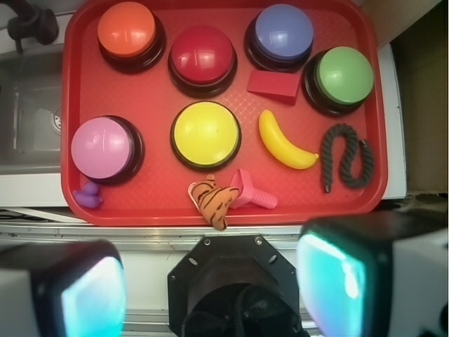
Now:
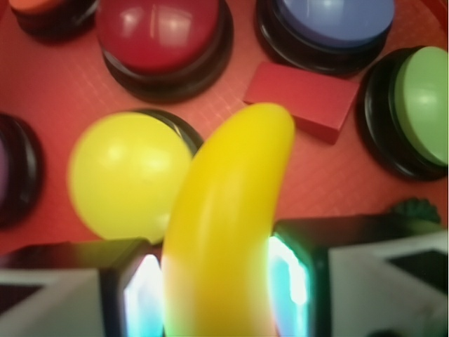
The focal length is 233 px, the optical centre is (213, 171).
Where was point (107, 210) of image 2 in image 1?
[197, 149]
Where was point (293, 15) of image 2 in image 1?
[265, 47]
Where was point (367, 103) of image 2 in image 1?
[306, 82]
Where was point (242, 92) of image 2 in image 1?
[245, 86]
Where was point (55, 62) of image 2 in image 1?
[136, 83]
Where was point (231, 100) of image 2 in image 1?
[241, 91]
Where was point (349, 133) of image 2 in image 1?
[300, 98]
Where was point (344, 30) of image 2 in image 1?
[289, 51]
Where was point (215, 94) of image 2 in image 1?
[231, 89]
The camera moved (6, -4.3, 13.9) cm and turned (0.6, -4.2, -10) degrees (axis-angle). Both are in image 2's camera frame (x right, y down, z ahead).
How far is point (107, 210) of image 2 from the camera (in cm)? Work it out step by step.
Match in image 1: (197, 149)
Lens distortion: small
Corrected for the turn = (197, 149) rotated by (-0.6, 4.2, 10) degrees = (218, 151)
Disparity in x = 218 - 107 = 111 px
Pixels from centre = 218 - 213 = 5 px
Depth = (focal length * move right - pixels from centre * move ahead) / disparity = (233 * 6 - 5 * 13.9) / 111 = (1398 - 69.5) / 111 = 1328.5 / 111 = 12.0 cm
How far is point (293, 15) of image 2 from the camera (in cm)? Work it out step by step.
Match in image 1: (265, 47)
Lens distortion: too large to triangulate
Depth by eye ~ 11.8 cm
